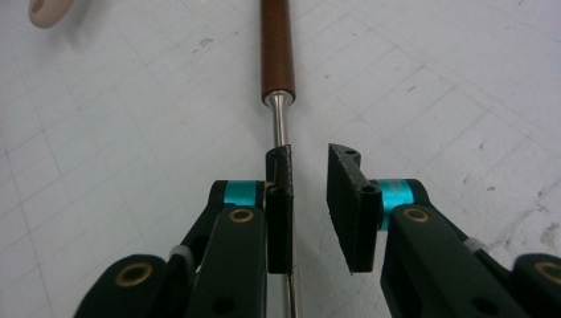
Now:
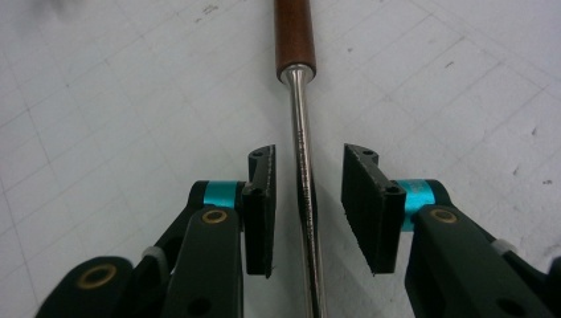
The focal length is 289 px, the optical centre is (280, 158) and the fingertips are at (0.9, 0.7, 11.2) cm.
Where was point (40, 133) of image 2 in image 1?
[54, 151]
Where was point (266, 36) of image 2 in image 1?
[254, 66]
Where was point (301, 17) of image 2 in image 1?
[282, 51]
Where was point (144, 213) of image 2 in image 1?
[146, 221]
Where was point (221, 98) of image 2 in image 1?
[214, 119]
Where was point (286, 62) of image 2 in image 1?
[269, 89]
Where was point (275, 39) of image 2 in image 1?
[261, 68]
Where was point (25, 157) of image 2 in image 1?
[40, 172]
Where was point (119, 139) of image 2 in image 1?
[124, 156]
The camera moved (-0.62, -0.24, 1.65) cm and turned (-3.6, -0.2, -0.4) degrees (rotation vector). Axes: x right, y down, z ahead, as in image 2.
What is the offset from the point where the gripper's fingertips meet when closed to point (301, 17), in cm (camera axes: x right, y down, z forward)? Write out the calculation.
In image 1: (282, 51)
Lens distortion: small
With the camera's turn undone = (282, 51) rotated by (3.6, 0.2, 0.4) degrees = (284, 30)
Parallax in x = 284 − 301 = -17 px
Pixels from centre = 284 − 280 = 4 px
Depth = (focal length × move right − pixels from centre × move ahead) / parallax = (289 × (-0.62) − 4 × 1.65) / (-17) = (-179.18 − 6.6) / (-17) = -185.78 / (-17) = 10.9 cm
Right of the camera = (x − centre x) × depth / focal length = (301 − 280) × 10.9 / 289 = 0.8 cm
Down from the camera = (y − centre y) × depth / focal length = (17 − 158) × 10.9 / 289 = -5.3 cm
Offset = (right, down, depth) − fingertips = (0.8, -5.3, 10.9) − (0.9, 0.7, 11.2) = (-0.1, -6.0, -0.3) cm
Between the fingers? no
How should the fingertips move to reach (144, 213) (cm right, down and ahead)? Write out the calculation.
In image 1: (146, 221)
Lens distortion: small
With the camera's turn undone = (146, 221) rotated by (3.6, 0.2, 0.4) degrees = (148, 201)
Parallax in y = 201 − 213 = -12 px
Pixels from centre = 201 − 158 = 43 px
Depth = (focal length × move down − pixels from centre × move ahead) / parallax = (289 × (-0.24) − 43 × 1.65) / (-12) = (-69.36 − 70.95) / (-12) = -140.31 / (-12) = 11.7 cm
Right of the camera = (x − centre x) × depth / focal length = (144 − 280) × 11.7 / 289 = -5.5 cm
Down from the camera = (y − centre y) × depth / focal length = (213 − 158) × 11.7 / 289 = 2.2 cm
Offset = (right, down, depth) − fingertips = (-5.5, 2.2, 11.7) − (0.9, 0.7, 11.2) = (-6.4, 1.5, 0.5) cm
Between the fingers? no
